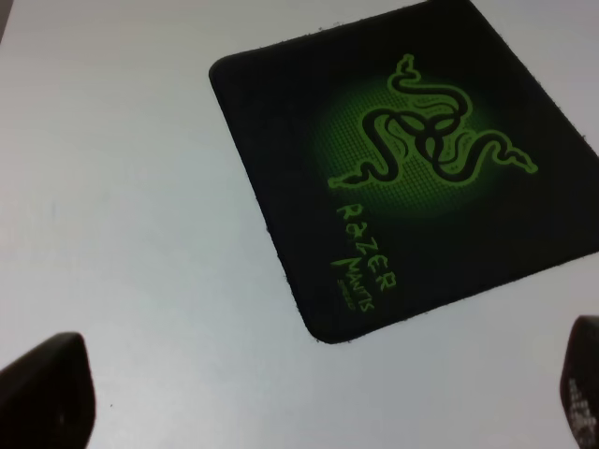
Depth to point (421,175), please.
0.429 m
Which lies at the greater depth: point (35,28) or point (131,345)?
Point (35,28)
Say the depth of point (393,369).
0.356 m
